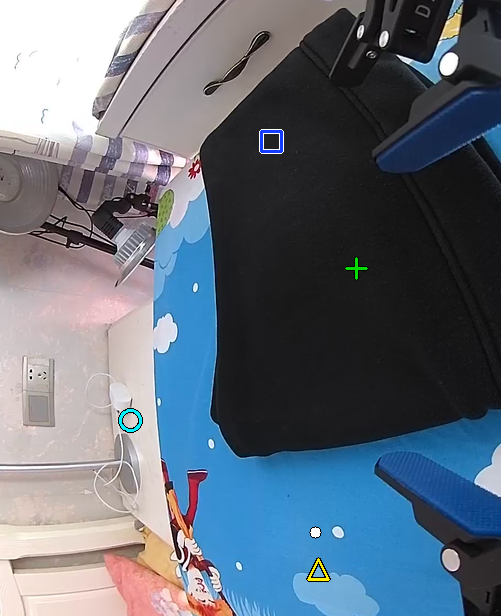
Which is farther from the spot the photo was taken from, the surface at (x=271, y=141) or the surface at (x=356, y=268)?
The surface at (x=271, y=141)
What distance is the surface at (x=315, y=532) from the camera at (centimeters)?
Approx. 26.4 cm
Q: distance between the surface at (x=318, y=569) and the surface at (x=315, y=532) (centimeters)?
Approx. 4.4 cm
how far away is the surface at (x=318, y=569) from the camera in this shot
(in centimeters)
Approx. 25.4 cm
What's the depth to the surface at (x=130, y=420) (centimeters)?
Approx. 71.8 cm
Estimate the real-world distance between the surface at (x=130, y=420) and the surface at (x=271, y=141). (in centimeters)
Approx. 67.0 cm
